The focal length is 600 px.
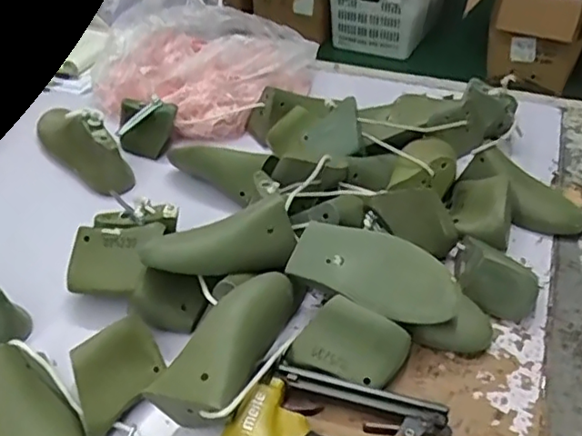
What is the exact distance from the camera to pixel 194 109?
3.159ft

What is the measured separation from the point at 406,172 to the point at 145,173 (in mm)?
395

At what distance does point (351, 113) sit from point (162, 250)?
0.354 m

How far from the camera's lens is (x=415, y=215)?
724 millimetres

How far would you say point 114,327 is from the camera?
60.7 centimetres

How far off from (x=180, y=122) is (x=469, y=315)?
546 mm

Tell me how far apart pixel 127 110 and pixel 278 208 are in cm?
39.3

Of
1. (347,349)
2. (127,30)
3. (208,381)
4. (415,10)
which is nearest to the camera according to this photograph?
(208,381)

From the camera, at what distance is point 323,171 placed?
29.96 inches

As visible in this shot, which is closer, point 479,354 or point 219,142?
point 479,354

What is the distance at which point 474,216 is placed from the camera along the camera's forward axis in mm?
778

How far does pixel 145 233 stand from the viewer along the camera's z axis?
68.7 centimetres

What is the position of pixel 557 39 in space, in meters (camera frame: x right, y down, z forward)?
(1.153, -0.772, 2.607)

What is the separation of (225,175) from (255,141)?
14.5cm

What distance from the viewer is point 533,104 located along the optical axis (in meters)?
1.064

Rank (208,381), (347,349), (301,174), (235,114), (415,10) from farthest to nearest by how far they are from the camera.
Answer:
(415,10)
(235,114)
(301,174)
(347,349)
(208,381)

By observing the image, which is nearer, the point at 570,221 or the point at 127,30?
the point at 570,221

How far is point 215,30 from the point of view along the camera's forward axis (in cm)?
116.7

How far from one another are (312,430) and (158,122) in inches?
21.33

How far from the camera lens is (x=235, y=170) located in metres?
0.835

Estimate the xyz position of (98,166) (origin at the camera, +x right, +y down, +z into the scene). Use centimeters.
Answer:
(-27.2, -7.3, 85.3)

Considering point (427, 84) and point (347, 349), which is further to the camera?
point (427, 84)

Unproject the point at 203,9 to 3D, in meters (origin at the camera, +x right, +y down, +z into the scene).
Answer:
(-0.165, -0.392, 1.133)
